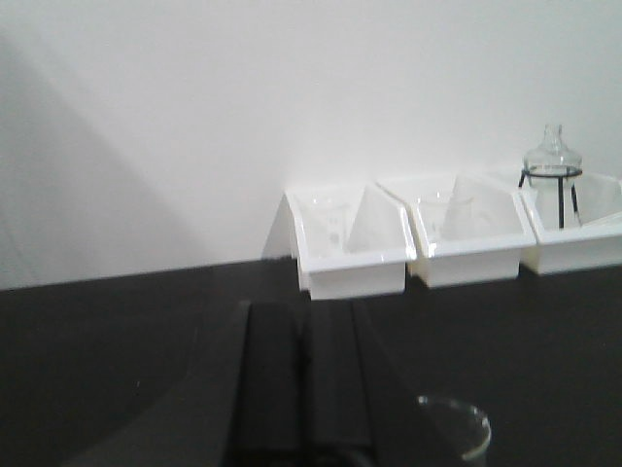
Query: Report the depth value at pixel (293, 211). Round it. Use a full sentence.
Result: Pixel (293, 211) is at a depth of 26in.
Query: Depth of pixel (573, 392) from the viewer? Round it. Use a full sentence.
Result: Seen from the camera, pixel (573, 392) lies at a depth of 16in.
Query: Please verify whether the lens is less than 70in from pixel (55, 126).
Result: Yep
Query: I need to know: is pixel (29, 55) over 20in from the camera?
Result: Yep
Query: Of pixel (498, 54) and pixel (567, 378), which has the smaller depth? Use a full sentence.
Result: Of pixel (498, 54) and pixel (567, 378), the shallower in depth is pixel (567, 378).
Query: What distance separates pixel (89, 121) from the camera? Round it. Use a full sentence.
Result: The distance between the camera and pixel (89, 121) comes out to 30in.
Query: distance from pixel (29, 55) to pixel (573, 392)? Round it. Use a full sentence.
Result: Pixel (29, 55) and pixel (573, 392) sit about 32in from each other.
